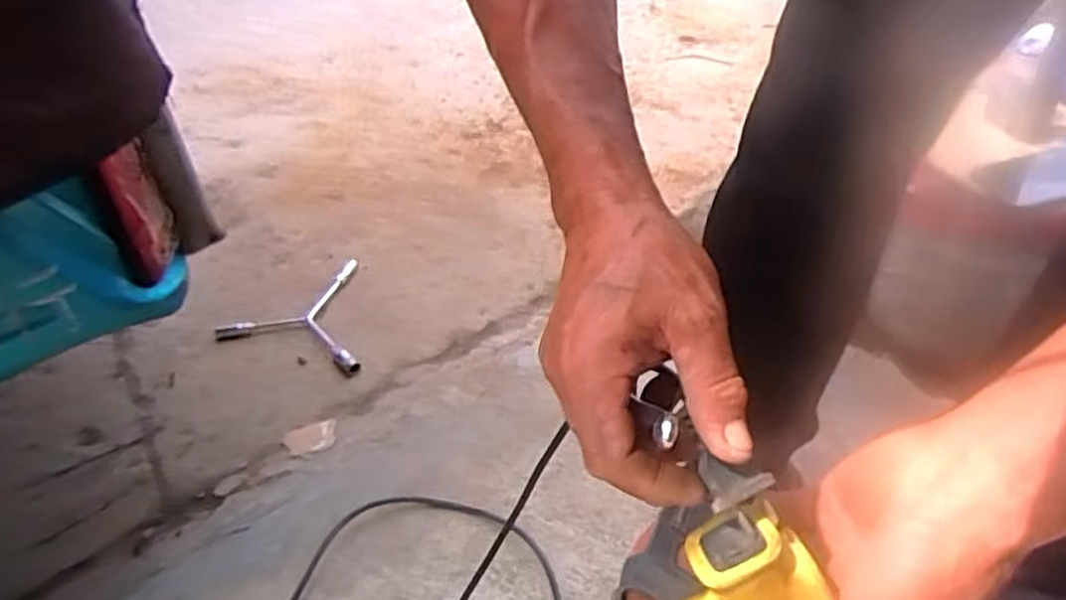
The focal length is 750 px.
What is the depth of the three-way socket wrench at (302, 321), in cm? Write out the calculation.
Opposite edges: (214, 338), (357, 261)
Physical span across the view ≈ 24.7 cm
Span in the image = √((357 − 214)² + (338 − 261)²) = 162 px
Distance from the camera = focal length × physical span / span in the image = 750 × 24.7 / 162 = 114.4 cm
